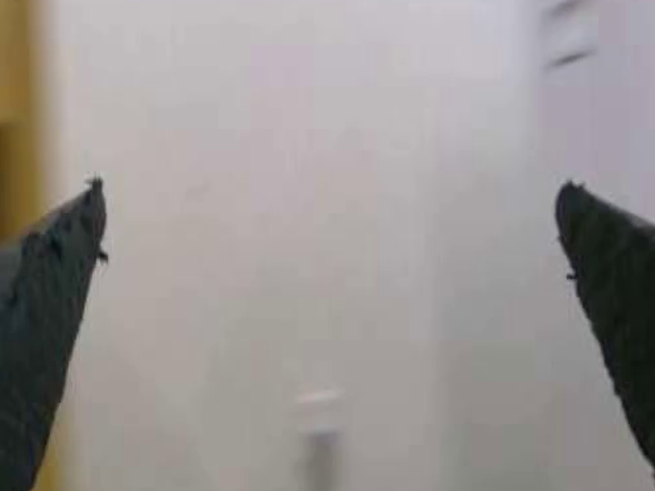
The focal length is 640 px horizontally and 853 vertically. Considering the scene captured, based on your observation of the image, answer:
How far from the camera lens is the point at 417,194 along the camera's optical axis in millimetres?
1397

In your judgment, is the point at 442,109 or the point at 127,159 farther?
the point at 442,109

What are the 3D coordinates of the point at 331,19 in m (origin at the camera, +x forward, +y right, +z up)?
(1.300, 0.006, 0.348)

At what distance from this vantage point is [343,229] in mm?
1313

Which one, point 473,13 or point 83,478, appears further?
point 473,13

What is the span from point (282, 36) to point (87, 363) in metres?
0.590

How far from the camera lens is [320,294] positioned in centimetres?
128.9

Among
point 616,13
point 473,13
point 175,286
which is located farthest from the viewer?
point 473,13

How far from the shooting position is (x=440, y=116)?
142.6 centimetres

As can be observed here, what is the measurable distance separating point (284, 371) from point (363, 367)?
0.583 ft

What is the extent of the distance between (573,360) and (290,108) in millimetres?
613

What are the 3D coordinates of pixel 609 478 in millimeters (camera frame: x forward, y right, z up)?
(963, 407, -253)

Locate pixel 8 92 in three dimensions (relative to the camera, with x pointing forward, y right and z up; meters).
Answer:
(0.379, -0.197, 0.071)

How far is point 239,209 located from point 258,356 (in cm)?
21.4

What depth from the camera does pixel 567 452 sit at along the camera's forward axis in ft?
3.368

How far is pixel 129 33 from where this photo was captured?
1.108m

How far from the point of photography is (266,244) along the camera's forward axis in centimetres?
123.3

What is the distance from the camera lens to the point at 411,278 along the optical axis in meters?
1.392

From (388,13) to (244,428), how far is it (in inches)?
27.91

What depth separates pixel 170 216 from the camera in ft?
3.752

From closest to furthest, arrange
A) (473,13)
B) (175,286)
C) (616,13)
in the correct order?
1. (616,13)
2. (175,286)
3. (473,13)

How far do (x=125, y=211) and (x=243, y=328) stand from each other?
27.5 centimetres
